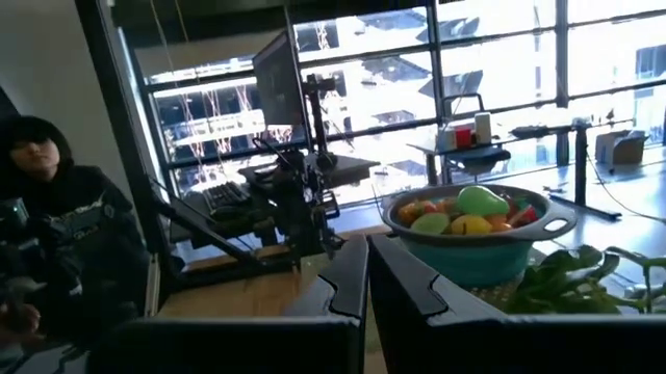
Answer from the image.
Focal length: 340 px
1. Tell me the distance between the camera and the person at (x=62, y=249).
77.3 cm
2. Out of the spot at (x=572, y=47) and the fruits at (x=470, y=212), which one is the farther away?
the spot at (x=572, y=47)
3. checking depth order, the spot at (x=155, y=310) or the spot at (x=122, y=318) nearer the camera?
the spot at (x=155, y=310)
